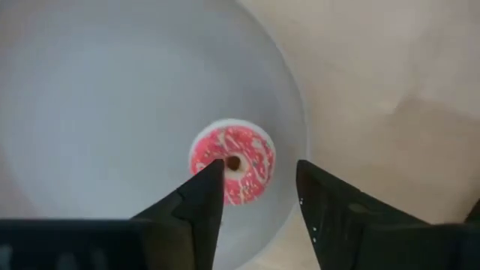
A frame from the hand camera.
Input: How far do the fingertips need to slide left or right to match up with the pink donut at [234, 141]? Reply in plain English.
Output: Approximately 1.3cm left.
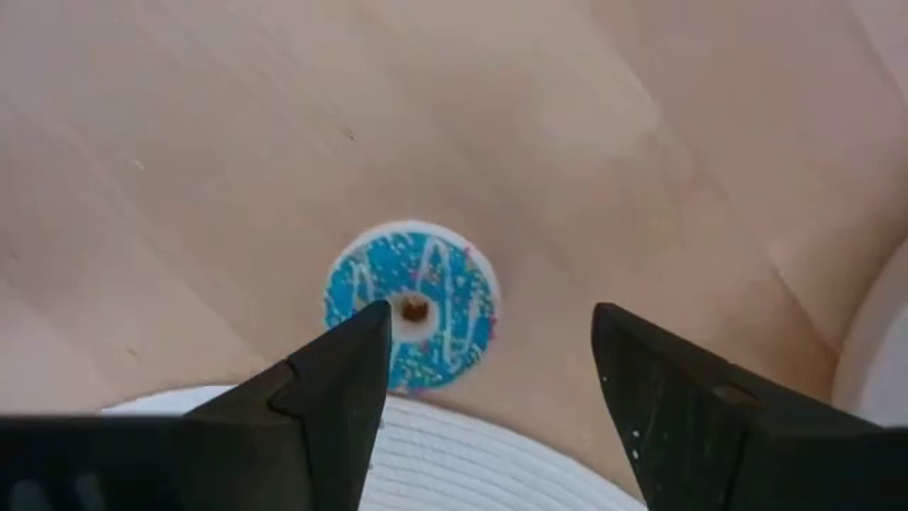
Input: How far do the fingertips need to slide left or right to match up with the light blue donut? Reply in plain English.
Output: Approximately 2.2cm left.
